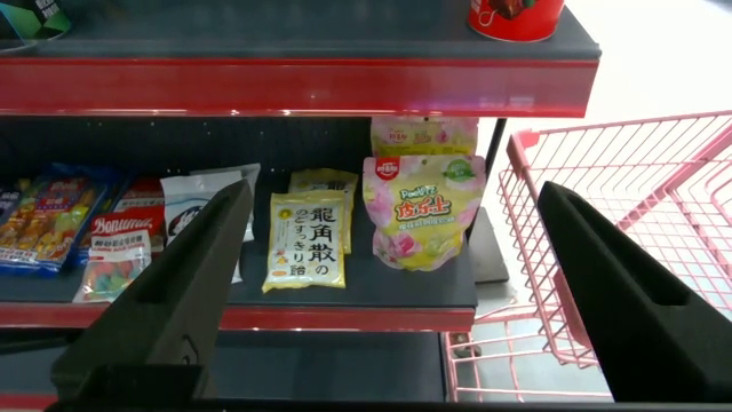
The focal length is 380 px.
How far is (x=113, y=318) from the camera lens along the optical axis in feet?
0.225

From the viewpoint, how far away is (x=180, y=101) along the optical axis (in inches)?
11.01

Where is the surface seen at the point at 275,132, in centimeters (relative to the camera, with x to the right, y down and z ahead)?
(-16.2, -13.4, 68.3)

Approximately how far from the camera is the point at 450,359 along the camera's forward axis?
89.8 centimetres

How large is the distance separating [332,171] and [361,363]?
0.467m

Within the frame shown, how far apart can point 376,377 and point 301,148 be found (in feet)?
1.783

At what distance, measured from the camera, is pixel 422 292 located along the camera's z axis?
62.5 centimetres

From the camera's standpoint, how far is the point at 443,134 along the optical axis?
591 mm

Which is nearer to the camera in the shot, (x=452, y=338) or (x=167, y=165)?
(x=167, y=165)

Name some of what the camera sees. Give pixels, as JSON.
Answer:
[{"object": "pink wire cart", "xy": [642, 126]}]

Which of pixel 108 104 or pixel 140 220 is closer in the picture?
pixel 108 104

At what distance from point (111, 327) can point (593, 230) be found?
0.355ft

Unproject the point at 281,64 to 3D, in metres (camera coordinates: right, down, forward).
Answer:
(-0.059, -0.102, 0.271)

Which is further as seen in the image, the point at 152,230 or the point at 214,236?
the point at 152,230

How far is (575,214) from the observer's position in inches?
4.00

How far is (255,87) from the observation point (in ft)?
0.907

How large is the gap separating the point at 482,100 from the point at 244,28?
0.634 ft

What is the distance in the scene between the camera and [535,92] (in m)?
0.287
